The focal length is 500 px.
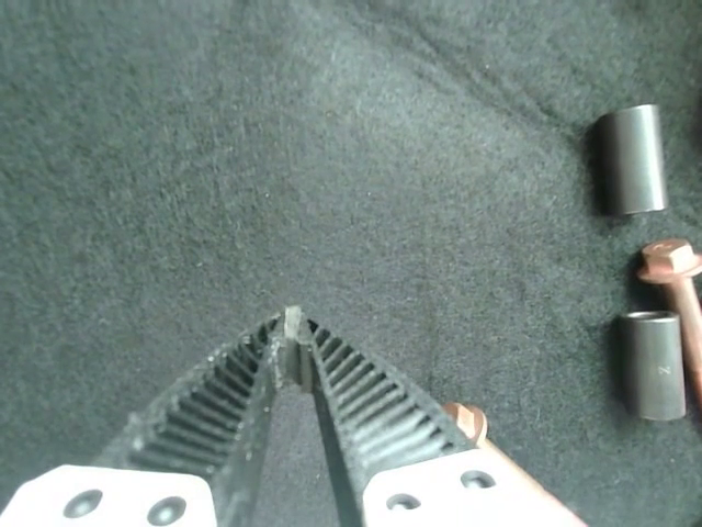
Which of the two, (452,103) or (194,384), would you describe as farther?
(452,103)

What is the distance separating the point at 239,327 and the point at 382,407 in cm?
6.8

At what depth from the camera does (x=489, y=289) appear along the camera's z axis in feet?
0.533

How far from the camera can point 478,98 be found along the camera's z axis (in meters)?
0.160

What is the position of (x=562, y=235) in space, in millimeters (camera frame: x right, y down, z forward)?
(73, -7, 166)

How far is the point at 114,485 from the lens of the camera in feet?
0.239

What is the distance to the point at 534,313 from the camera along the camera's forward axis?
0.542ft

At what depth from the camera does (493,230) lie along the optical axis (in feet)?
0.532

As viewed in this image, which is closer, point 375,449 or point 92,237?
point 375,449

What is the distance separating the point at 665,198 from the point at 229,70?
0.140m

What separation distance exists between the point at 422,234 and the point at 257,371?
0.075m

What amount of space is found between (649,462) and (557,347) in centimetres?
5.5

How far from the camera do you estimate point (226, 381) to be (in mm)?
101

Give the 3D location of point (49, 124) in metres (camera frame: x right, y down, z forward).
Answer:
(-0.082, -0.037, 0.141)

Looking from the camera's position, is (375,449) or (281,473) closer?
(375,449)

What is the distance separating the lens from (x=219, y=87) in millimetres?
148

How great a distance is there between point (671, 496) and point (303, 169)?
0.567 ft

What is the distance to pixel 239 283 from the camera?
5.91 inches

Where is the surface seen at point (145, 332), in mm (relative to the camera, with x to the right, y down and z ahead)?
(-58, 22, 147)

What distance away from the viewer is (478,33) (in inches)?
6.24

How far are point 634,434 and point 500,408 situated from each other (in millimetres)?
51
